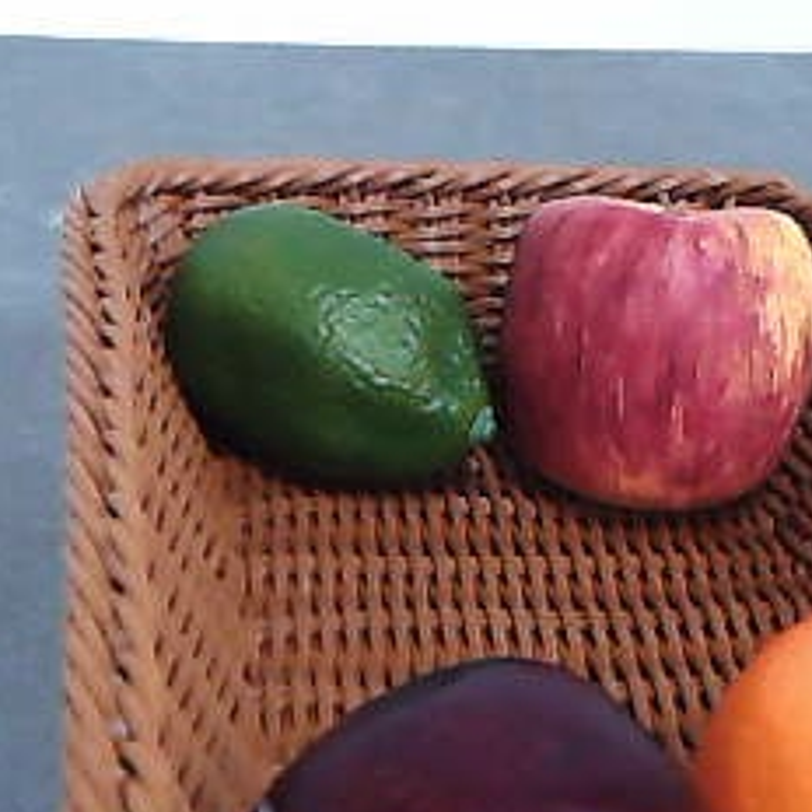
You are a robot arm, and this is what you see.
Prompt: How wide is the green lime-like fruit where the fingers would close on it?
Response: around 2.2 inches

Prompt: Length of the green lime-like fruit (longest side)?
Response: around 3.2 inches

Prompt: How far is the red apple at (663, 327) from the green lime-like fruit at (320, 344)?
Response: around 2.9 inches

